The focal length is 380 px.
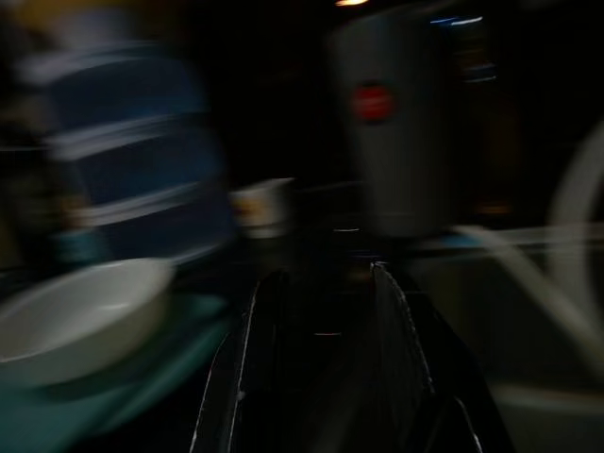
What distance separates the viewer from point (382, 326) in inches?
3.84

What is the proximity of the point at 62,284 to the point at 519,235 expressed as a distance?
0.484m

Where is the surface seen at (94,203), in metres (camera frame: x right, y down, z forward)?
(-0.312, -0.026, 0.569)

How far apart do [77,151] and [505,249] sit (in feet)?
1.851

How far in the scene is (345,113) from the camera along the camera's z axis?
0.444 m

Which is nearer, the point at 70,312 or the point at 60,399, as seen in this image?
the point at 60,399

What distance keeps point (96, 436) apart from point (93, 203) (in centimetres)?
43.6

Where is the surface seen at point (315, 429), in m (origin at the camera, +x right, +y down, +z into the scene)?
(0.008, 0.125, 0.225)

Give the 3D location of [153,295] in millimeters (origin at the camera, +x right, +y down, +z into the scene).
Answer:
(-118, 60, 301)

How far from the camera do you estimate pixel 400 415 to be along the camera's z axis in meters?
0.076

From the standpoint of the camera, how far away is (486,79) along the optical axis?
0.421 metres

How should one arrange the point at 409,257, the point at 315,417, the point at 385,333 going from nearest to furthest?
the point at 385,333
the point at 315,417
the point at 409,257

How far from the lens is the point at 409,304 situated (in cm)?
8.3

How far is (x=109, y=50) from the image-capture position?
0.522 meters

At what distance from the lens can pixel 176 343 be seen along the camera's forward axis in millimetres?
300

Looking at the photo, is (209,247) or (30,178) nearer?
(209,247)

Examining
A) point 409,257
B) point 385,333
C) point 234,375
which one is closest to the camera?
point 234,375

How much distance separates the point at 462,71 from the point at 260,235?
366 mm

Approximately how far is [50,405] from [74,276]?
14.8 centimetres

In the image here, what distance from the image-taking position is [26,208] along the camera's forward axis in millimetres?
782

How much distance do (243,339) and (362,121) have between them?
383mm

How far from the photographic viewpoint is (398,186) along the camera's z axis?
1.413 ft

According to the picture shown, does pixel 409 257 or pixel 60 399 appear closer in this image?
pixel 60 399
